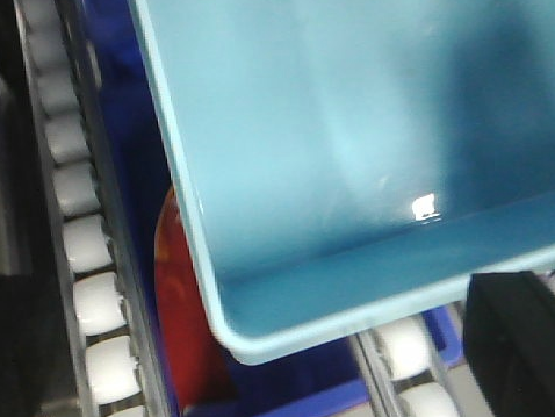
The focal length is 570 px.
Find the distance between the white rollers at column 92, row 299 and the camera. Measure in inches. 12.2
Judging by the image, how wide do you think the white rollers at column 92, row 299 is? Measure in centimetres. 2.4
